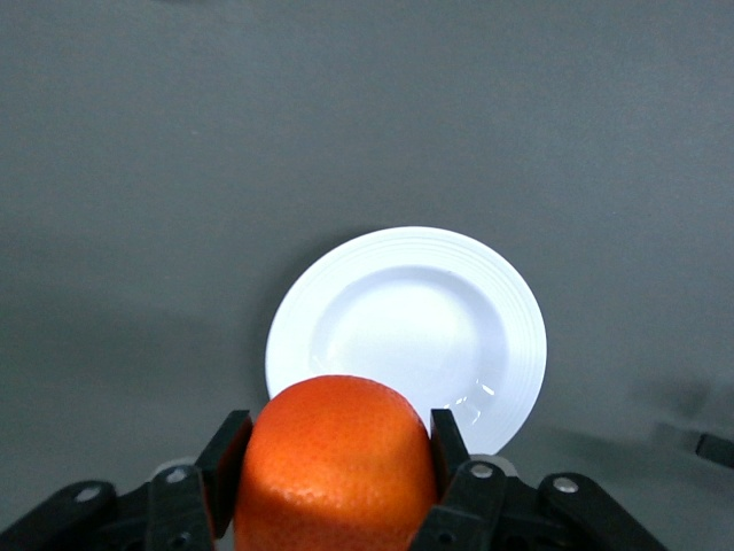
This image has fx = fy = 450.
As for the spot at x=255, y=88 and the orange at x=334, y=465, the farther away is the spot at x=255, y=88.
The vector from the spot at x=90, y=464 to the spot at x=353, y=180 has a length of 33 centimeters.
Seen from the camera, the spot at x=90, y=464 lies at a depth of 38 centimeters.
